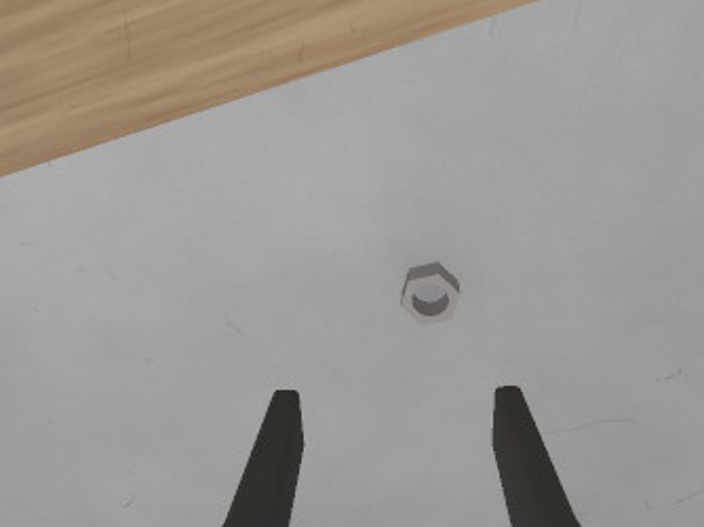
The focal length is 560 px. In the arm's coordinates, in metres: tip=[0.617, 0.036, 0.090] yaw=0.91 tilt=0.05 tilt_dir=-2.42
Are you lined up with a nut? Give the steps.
Nut: pixel (431, 308)
Where the gripper would land: (401, 326)
Error right in the image ≈ 0.007 m
Error up in the image ≈ 0.007 m
Image right, in the arm's axes = (cos(yaw), sin(yaw)) = (cos(0.91), sin(0.91)) = (0.614, 0.790)
Image up, in the arm's axes = (-sin(yaw), cos(yaw)) = (-0.790, 0.614)
Move = error right × image right + error up × image up = 0.007 × (0.614, 0.790) + 0.007 × (-0.790, 0.614) = (-0.001, 0.010) m
Goal = tip + move = (0.617, 0.036) + (-0.001, 0.010) = (0.616, 0.046) m
Distance to move = √((-0.001)² + 0.010²) = 0.010 m
Lined up (within 0.02 m)? 0.010 < 0.02, so yes
